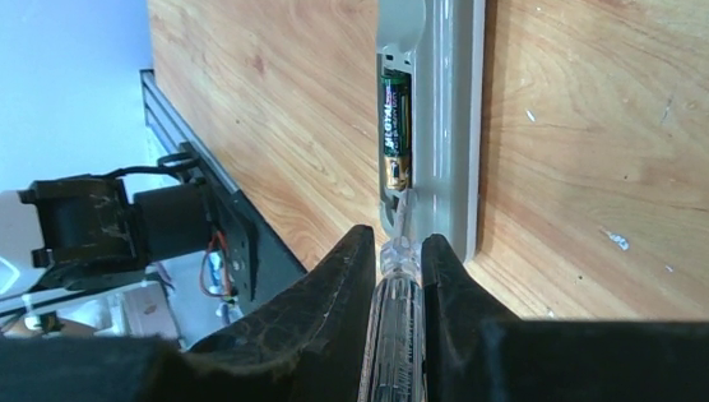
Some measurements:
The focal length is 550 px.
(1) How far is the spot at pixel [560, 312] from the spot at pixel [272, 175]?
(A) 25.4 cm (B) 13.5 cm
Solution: A
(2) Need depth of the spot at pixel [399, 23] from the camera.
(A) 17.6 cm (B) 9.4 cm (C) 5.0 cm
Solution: A
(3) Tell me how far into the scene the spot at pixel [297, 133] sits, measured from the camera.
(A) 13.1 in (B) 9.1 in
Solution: A
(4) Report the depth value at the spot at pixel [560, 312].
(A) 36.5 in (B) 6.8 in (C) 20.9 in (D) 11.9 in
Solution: B
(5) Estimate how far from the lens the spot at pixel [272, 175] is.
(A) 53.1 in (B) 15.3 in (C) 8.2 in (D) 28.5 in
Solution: B
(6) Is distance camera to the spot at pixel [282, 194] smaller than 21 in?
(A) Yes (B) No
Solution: A
